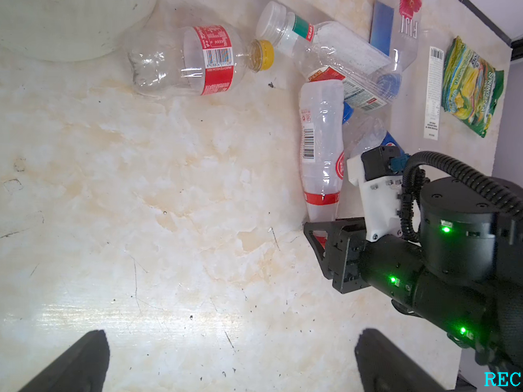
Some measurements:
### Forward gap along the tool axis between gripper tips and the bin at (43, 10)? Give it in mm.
About 142 mm.

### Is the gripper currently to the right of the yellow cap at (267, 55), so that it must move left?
No.

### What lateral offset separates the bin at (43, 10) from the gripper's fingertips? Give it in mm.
118 mm left.

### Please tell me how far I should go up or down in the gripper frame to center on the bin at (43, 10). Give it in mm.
111 mm up.

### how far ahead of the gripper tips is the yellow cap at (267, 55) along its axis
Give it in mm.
About 273 mm.

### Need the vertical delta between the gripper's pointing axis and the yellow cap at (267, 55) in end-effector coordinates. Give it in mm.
86 mm up.

